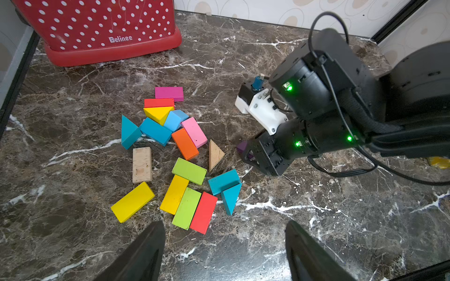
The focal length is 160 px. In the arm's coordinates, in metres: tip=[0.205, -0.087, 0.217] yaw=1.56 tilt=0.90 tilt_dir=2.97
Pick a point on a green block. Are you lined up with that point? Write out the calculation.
Green block: at (185, 213)
Spot straight below the gripper: (200, 220)
Offset right in the image: about -0.027 m
Offset up in the image: about 0.011 m
Image right, in the arm's axes = (cos(yaw), sin(yaw)) = (cos(1.56), sin(1.56)) = (0.011, 1.000)
Image up, in the arm's axes = (-sin(yaw), cos(yaw)) = (-1.000, 0.011)
Move = offset right * image right + offset up * image up = -0.027 * (0.011, 1.000) + 0.011 * (-1.000, 0.011) = (-0.011, -0.027) m
Target = tip + move = (0.205, -0.087) + (-0.011, -0.027) = (0.194, -0.114) m
Length of the move = sqrt((-0.011)^2 + (-0.027)^2) = 0.029 m
Lined up (within 0.02 m)? 0.029 >= 0.02, so no
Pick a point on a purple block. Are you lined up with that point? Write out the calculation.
Purple block: at (163, 92)
Spot straight below the gripper: (200, 220)
Offset right in the image: about -0.097 m
Offset up in the image: about 0.242 m
Image right, in the arm's axes = (cos(yaw), sin(yaw)) = (cos(1.56), sin(1.56)) = (0.011, 1.000)
Image up, in the arm's axes = (-sin(yaw), cos(yaw)) = (-1.000, 0.011)
Move = offset right * image right + offset up * image up = -0.097 * (0.011, 1.000) + 0.242 * (-1.000, 0.011) = (-0.243, -0.094) m
Target = tip + move = (0.205, -0.087) + (-0.243, -0.094) = (-0.038, -0.181) m
Length of the move = sqrt((-0.243)^2 + (-0.094)^2) = 0.261 m
Lined up (within 0.02 m)? 0.261 >= 0.02, so no
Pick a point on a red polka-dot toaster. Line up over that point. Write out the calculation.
Red polka-dot toaster: at (89, 31)
Spot straight below the gripper: (200, 220)
Offset right in the image: about -0.231 m
Offset up in the image: about 0.308 m
Image right, in the arm's axes = (cos(yaw), sin(yaw)) = (cos(1.56), sin(1.56)) = (0.011, 1.000)
Image up, in the arm's axes = (-sin(yaw), cos(yaw)) = (-1.000, 0.011)
Move = offset right * image right + offset up * image up = -0.231 * (0.011, 1.000) + 0.308 * (-1.000, 0.011) = (-0.311, -0.228) m
Target = tip + move = (0.205, -0.087) + (-0.311, -0.228) = (-0.106, -0.315) m
Length of the move = sqrt((-0.311)^2 + (-0.228)^2) = 0.386 m
Lined up to begin with (within 0.02 m)? 0.386 >= 0.02, so no
